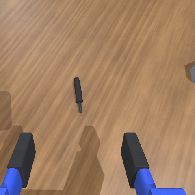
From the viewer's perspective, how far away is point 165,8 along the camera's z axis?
0.969 ft

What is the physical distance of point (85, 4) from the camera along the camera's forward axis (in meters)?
0.291

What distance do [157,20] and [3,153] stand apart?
0.286 metres

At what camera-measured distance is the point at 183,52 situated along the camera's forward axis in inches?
10.29

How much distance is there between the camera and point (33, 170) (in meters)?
0.184

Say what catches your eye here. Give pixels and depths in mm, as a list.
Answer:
- plug [78, 93]: 216 mm

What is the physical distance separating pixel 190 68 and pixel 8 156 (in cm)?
25.5

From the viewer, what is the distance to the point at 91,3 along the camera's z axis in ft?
0.961

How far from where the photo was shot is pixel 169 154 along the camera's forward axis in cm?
20.4

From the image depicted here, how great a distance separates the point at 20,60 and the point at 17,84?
0.039 m

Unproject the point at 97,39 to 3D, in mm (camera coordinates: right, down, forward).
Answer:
(-2, -85, 262)

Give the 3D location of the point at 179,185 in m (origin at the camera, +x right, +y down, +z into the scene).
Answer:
(0.083, 0.090, 0.192)

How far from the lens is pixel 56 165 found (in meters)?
0.188

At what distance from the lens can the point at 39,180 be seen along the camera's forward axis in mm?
181
